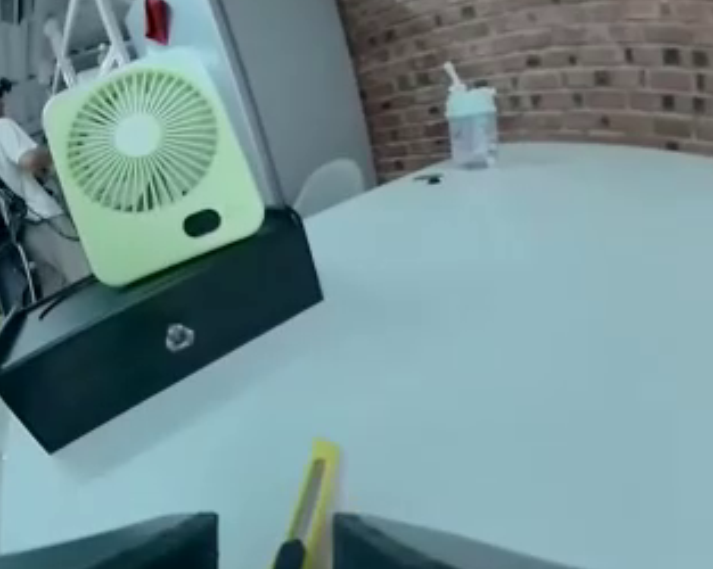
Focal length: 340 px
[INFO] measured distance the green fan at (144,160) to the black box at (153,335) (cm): 13.0
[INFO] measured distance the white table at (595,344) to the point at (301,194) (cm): 80.1
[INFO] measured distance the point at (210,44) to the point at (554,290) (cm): 103.5
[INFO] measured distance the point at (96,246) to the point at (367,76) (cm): 134.8
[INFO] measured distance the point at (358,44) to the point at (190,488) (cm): 150.0
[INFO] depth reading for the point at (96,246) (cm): 20.2
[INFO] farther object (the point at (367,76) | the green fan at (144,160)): point at (367,76)
